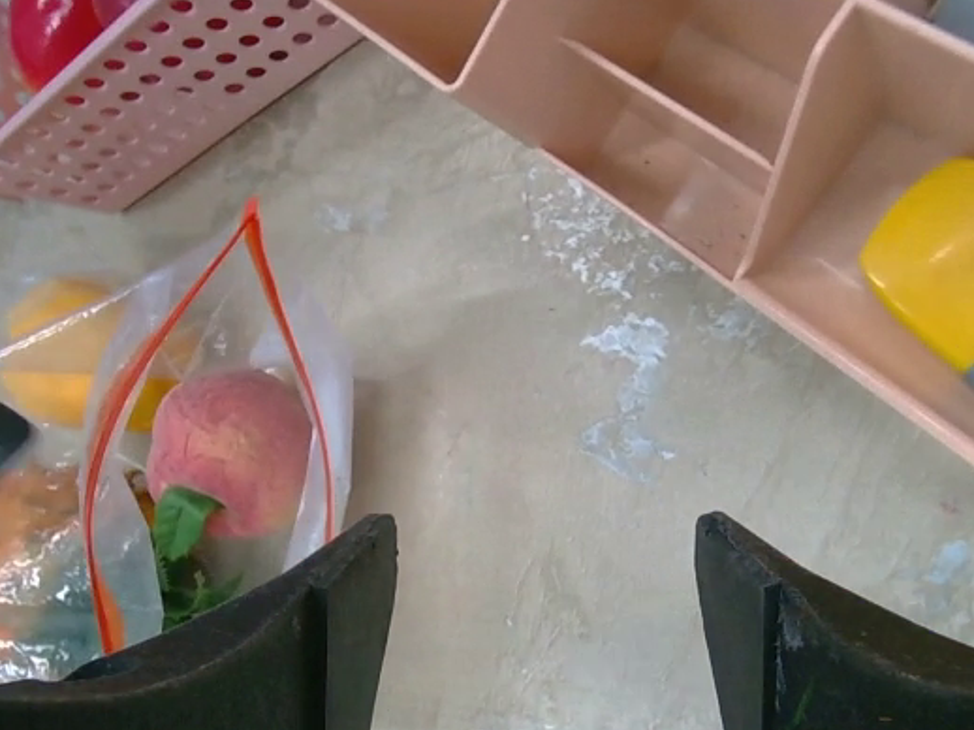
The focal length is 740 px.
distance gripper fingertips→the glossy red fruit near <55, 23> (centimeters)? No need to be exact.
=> 34 cm.
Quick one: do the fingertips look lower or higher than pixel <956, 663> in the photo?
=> Higher.
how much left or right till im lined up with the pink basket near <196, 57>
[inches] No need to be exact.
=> 6 in to the left.
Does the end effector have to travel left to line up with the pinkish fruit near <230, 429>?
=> Yep.
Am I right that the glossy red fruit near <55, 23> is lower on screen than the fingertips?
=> Nope.
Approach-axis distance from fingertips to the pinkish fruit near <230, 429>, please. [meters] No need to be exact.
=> 0.10 m.
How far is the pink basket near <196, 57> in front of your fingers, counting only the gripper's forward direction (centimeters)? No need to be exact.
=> 23 cm.
